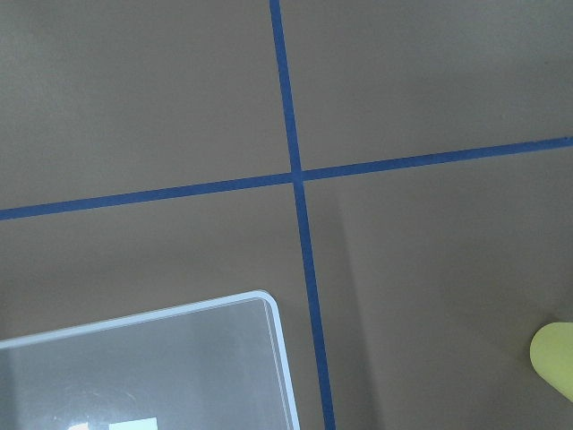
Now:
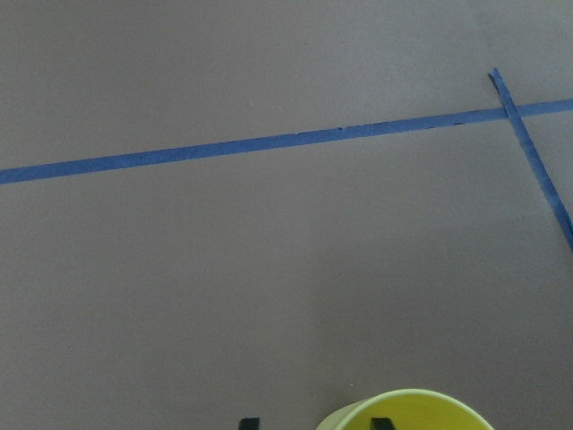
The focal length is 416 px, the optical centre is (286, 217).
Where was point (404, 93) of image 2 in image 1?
out of view
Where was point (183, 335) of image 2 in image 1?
[461, 274]
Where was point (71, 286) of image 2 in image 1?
[395, 242]
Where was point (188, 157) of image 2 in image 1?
[460, 158]
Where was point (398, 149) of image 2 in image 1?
out of view
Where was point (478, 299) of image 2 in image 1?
out of view
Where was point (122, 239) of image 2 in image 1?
[422, 214]
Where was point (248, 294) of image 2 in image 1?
[499, 252]
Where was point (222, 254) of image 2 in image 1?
[483, 227]
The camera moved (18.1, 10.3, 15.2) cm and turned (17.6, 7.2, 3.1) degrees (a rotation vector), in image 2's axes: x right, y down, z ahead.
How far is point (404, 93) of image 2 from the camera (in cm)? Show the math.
In image 1: out of view, so can't triangulate
Depth by eye ≈ 31.1 cm
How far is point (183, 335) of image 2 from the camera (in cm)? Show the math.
In image 1: (461, 274)
Lens distortion: small
Corrected for the turn = (461, 274) rotated by (-17.6, -7.2, -3.1) degrees = (421, 399)
Disparity in x = 421 − 183 = 238 px
Pixels from centre = 421 − 286 = 135 px
Depth = (focal length × move right − pixels from centre × move ahead) / disparity = (416 × 18.1 − 135 × 15.2) / 238 = (7529.6 − 2052) / 238 = 5477.6 / 238 = 23.0 cm
